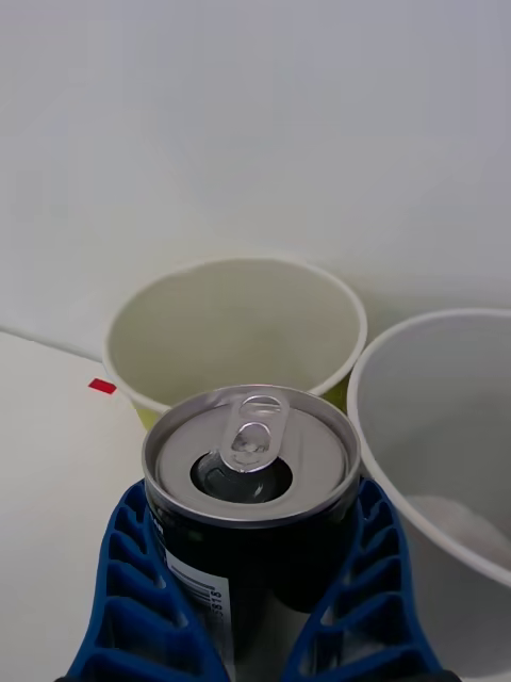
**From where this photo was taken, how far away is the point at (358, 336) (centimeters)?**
Approximately 30.9 cm.

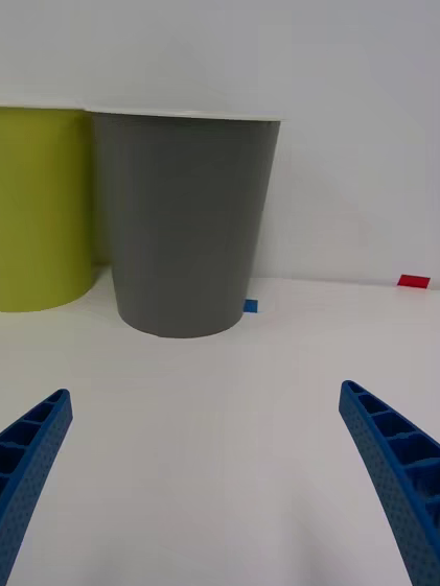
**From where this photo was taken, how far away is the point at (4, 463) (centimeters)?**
Approximately 11.9 cm.

